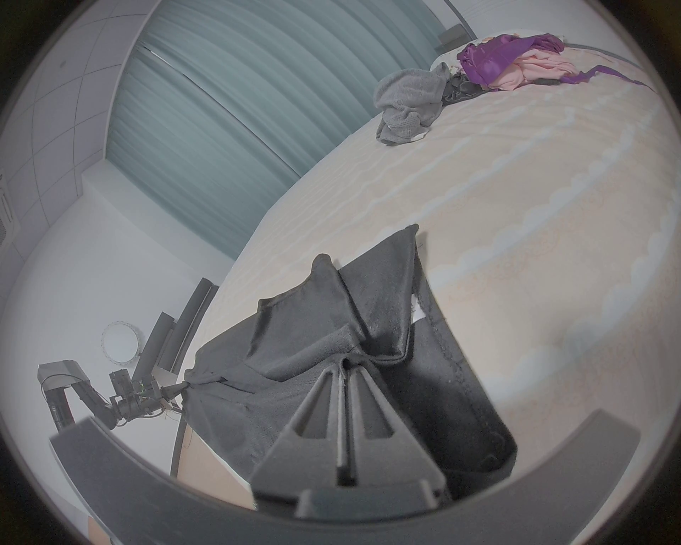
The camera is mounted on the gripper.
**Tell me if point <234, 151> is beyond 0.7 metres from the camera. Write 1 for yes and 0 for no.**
1

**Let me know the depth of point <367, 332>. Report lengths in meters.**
0.122

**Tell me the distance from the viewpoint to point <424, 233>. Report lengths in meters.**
0.151

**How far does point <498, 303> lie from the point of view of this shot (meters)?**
0.083

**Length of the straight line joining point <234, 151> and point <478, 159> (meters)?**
1.906

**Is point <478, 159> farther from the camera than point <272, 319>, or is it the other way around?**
point <272, 319>

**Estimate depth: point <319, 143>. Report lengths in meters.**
1.304

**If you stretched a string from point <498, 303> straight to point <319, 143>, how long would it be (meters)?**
1.647

